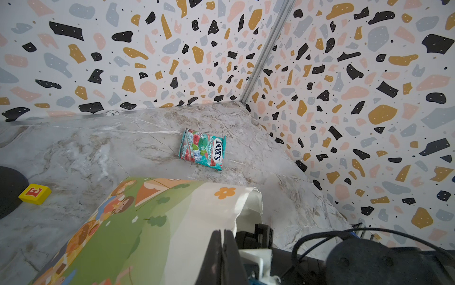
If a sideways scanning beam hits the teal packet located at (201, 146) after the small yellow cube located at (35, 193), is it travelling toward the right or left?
Right
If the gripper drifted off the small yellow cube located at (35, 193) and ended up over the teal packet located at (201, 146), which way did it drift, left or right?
Right
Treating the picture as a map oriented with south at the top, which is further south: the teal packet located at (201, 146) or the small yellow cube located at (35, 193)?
The teal packet
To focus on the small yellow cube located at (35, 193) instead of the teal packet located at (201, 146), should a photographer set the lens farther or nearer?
Nearer
